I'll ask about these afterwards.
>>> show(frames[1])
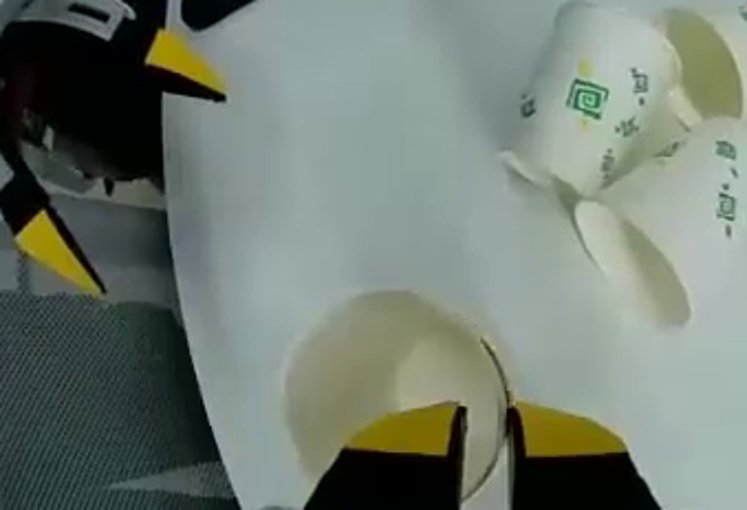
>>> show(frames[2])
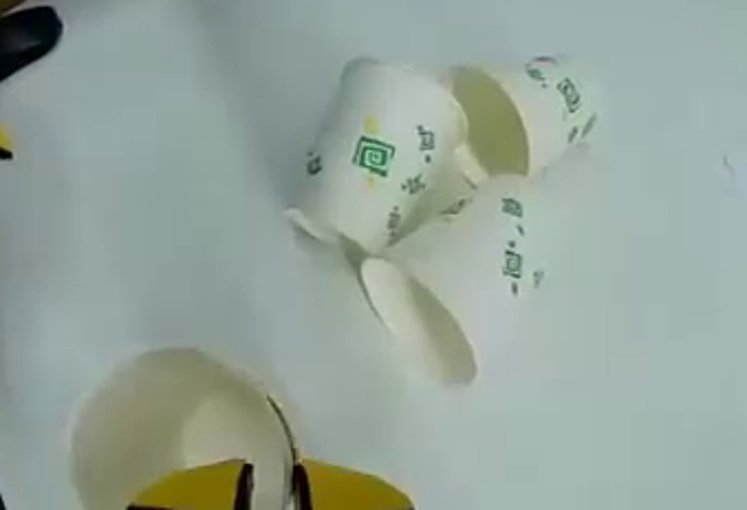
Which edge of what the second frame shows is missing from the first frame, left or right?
right
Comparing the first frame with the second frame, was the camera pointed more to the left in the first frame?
yes
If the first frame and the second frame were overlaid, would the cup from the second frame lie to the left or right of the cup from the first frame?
left
